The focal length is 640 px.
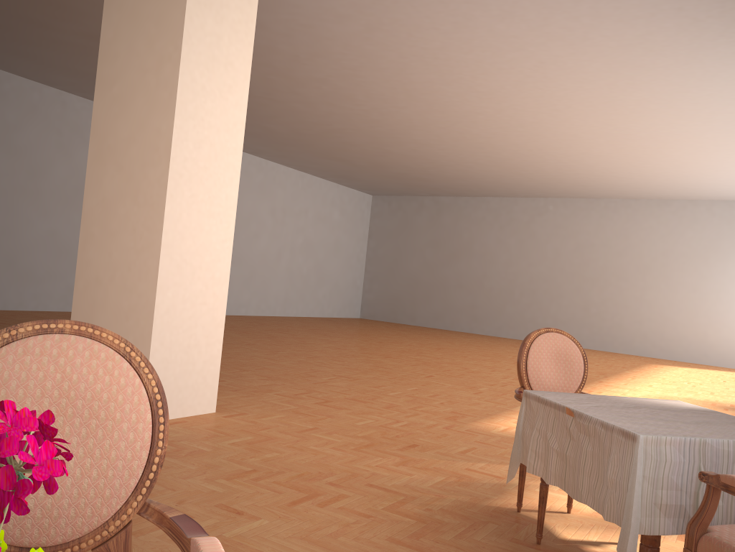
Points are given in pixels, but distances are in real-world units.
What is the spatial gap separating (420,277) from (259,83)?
1067 cm

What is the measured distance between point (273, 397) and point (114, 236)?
6.45 feet

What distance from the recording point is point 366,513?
295 centimetres

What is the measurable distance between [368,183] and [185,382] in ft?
47.3

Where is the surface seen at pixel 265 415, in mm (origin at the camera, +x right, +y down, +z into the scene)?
(-775, 994, 4822)

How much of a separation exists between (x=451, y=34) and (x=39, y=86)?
7.78 meters

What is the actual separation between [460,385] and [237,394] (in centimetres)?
299

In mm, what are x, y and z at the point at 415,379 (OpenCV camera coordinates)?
(578, 1145, 7591)

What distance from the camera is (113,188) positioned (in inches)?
176

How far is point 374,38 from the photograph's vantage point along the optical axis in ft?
24.9

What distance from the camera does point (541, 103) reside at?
9.43 m

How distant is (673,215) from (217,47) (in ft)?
47.3

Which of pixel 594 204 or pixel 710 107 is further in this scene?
pixel 594 204

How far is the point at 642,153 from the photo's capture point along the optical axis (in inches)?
461

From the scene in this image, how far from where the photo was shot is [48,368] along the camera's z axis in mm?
1089

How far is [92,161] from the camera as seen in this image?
15.2 feet

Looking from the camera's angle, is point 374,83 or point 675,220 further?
point 675,220

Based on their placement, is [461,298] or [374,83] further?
[461,298]

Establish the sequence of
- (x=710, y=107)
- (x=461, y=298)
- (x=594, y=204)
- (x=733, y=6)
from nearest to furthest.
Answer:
(x=733, y=6)
(x=710, y=107)
(x=594, y=204)
(x=461, y=298)

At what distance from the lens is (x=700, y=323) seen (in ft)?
50.8

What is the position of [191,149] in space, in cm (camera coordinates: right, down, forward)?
(-120, -91, 433)

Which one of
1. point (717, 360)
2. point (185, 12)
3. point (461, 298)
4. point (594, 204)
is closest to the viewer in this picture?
point (185, 12)

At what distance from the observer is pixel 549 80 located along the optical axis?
8.41 metres
